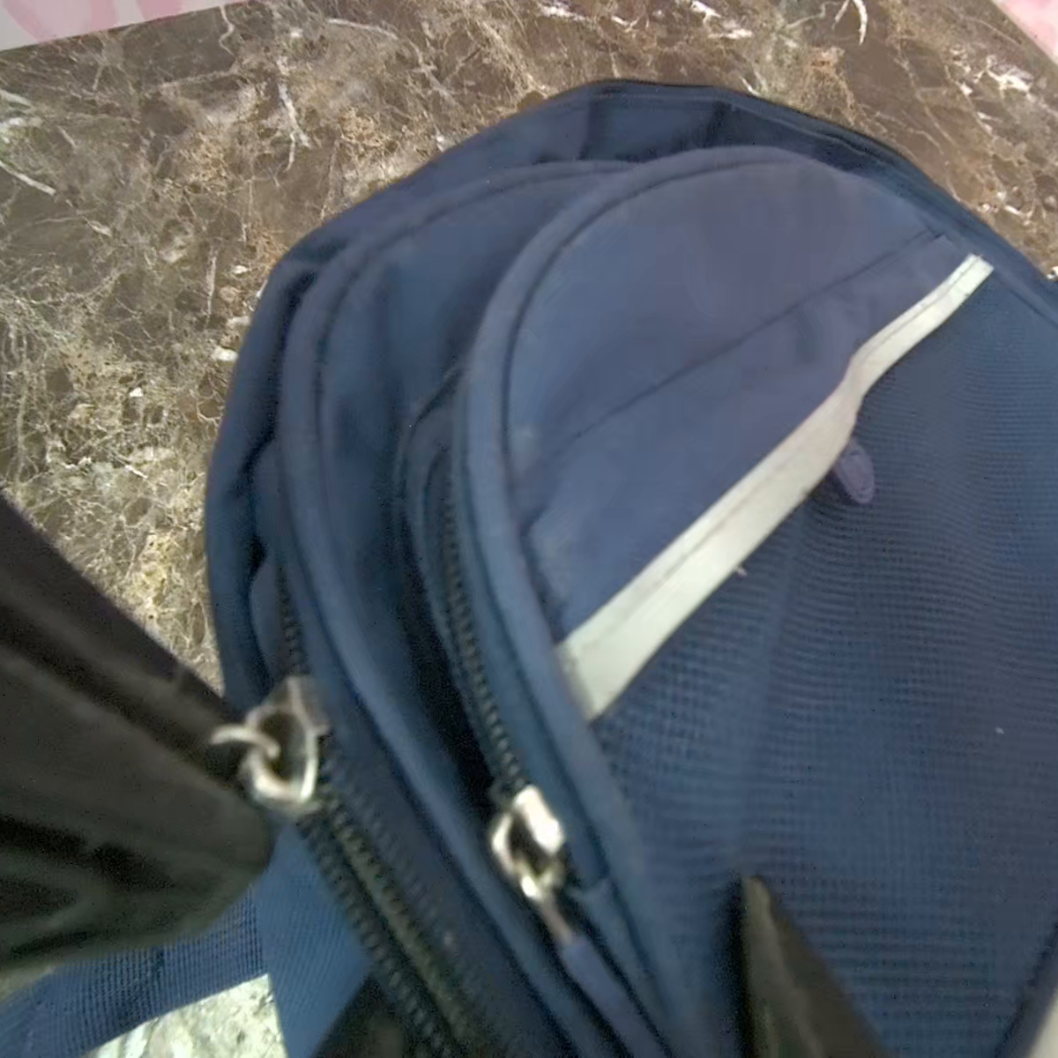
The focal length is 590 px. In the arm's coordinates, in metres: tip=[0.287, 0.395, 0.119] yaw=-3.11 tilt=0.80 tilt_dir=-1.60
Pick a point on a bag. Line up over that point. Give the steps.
Bag: pixel (743, 560)
Where the gripper would land: (567, 805)
Error right in the picture ~ 0.026 m
Error up in the picture ~ 0.045 m
Picture right, in the arm's axes = (cos(yaw), sin(yaw)) = (cos(-3.11), sin(-3.11)) = (-1.000, -0.032)
Picture up, in the arm's axes = (-sin(yaw), cos(yaw)) = (0.032, -1.000)
Move = error right * picture right + error up * picture up = 0.026 * (-1.000, -0.032) + 0.045 * (0.032, -1.000) = (-0.025, -0.046) m
New position = tip + move = (0.287, 0.395) + (-0.025, -0.046) = (0.262, 0.349) m
Length of the move = sqrt((-0.025)**2 + (-0.046)**2) = 0.052 m
Already lined up (within 0.02 m)? 0.052 >= 0.02, so no
